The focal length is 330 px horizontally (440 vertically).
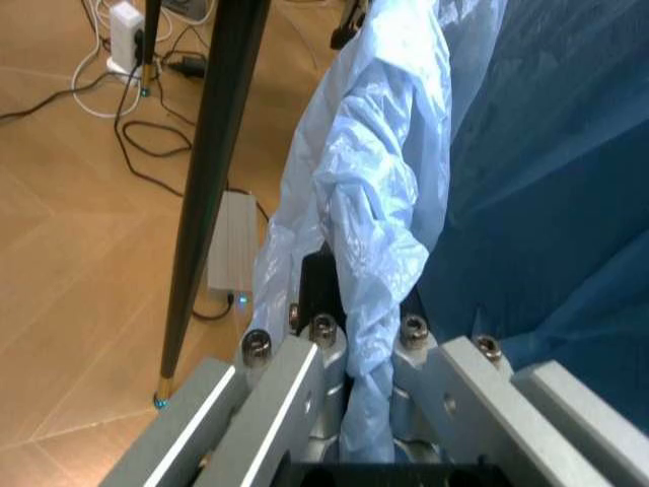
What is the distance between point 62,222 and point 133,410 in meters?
0.393

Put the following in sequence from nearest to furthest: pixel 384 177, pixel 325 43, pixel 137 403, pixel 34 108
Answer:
pixel 384 177 → pixel 137 403 → pixel 34 108 → pixel 325 43

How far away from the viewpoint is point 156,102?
1.063 metres

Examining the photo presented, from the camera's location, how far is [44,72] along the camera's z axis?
94.6cm

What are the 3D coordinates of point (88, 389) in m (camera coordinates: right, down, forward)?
(-0.472, 0.213, 0.656)

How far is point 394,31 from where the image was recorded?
111 mm

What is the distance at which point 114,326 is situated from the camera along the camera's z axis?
0.725 meters

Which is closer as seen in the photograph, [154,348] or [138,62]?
[154,348]

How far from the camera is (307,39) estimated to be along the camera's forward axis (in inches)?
64.95

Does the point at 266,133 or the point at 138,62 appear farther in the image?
the point at 266,133

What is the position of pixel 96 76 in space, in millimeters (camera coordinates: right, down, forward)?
(-706, -400, 1015)

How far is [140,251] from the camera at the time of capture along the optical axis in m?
0.823

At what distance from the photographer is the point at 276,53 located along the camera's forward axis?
147.6cm

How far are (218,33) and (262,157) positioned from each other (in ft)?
2.789

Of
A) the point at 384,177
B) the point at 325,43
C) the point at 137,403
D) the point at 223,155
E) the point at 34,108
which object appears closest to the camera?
the point at 384,177

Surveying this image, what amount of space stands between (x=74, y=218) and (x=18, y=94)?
350 mm

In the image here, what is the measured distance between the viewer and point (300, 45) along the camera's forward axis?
1594 mm

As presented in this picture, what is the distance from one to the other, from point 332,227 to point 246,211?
0.883 meters

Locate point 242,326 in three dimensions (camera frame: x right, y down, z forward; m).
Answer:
(-0.205, 0.150, 0.842)

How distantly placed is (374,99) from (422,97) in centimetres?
1.7

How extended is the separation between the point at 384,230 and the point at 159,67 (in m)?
1.280

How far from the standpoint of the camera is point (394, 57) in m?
0.108

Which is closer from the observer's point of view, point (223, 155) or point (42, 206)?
point (223, 155)
